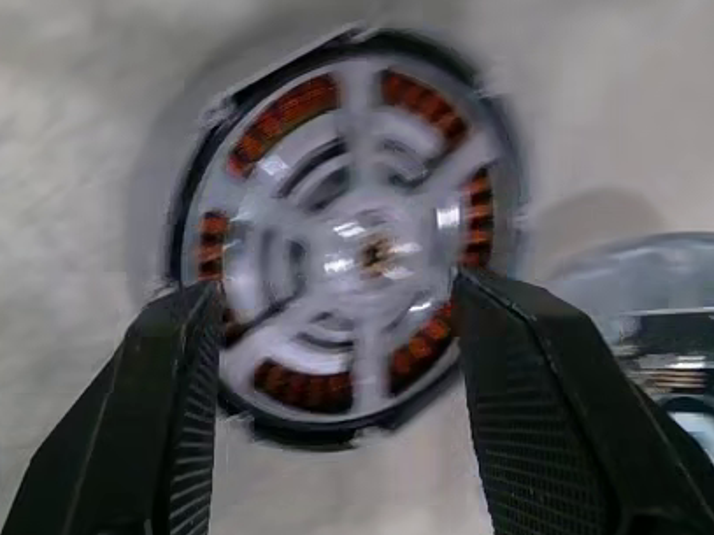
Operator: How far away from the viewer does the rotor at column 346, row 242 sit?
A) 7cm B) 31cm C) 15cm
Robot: C
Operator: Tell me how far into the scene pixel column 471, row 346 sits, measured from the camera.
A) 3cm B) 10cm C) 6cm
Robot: B
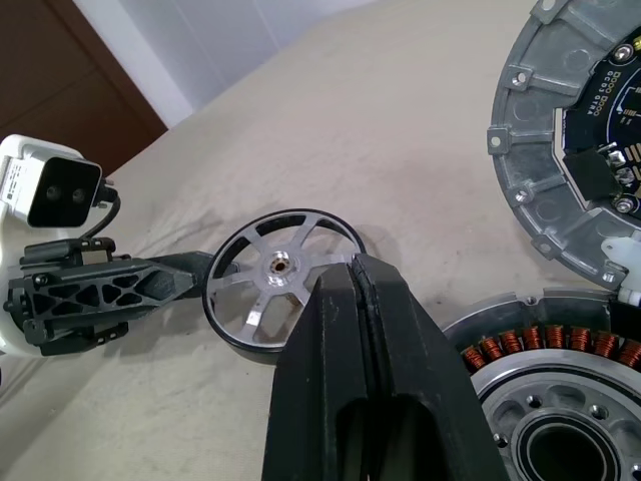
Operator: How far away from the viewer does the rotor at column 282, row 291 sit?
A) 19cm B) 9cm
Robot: A
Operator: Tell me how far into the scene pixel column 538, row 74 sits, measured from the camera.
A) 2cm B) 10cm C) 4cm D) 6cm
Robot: B
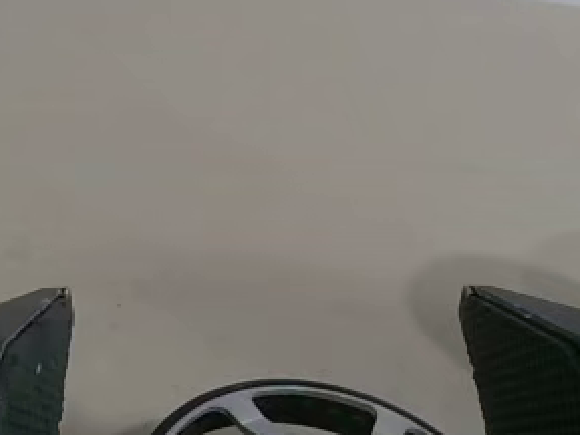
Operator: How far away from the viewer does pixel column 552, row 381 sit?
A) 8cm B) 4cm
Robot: A
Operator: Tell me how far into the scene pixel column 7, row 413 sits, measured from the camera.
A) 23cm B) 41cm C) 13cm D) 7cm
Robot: D
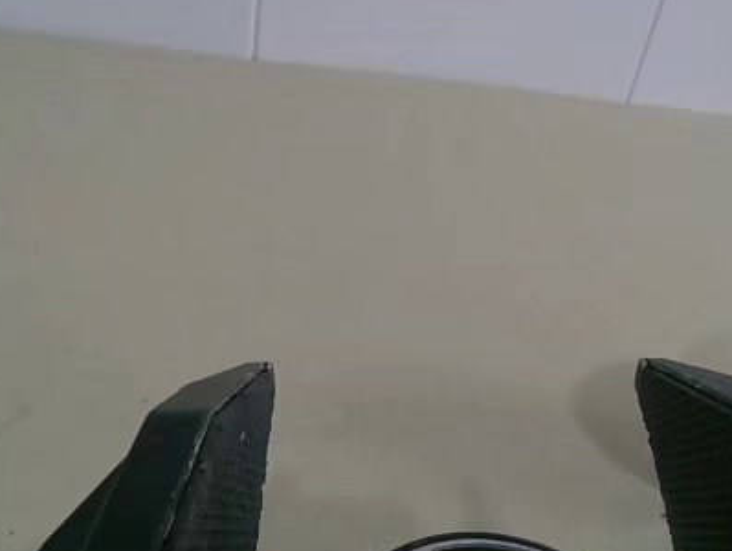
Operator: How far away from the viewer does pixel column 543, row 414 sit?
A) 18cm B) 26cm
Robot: B
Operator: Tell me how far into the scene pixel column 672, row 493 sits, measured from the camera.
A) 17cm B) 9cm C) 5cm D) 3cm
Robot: B
